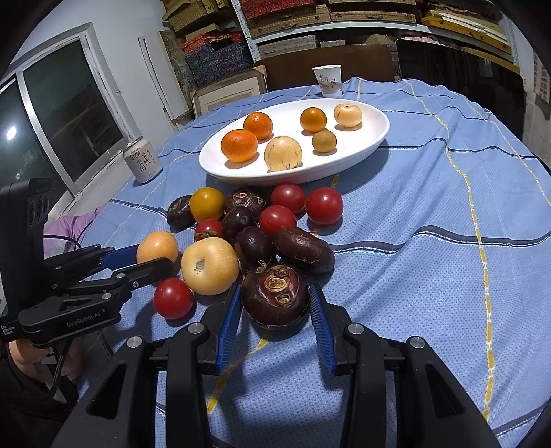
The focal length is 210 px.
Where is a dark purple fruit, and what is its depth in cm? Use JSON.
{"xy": [301, 249], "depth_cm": 12.2}
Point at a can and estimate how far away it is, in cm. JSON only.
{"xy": [142, 161], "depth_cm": 34.0}
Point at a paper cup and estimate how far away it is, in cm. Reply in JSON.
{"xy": [328, 75], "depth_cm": 39.2}
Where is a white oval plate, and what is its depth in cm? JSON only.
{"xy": [320, 167], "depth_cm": 16.8}
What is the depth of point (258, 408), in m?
0.09
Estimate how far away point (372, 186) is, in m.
0.19
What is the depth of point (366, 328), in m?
0.08
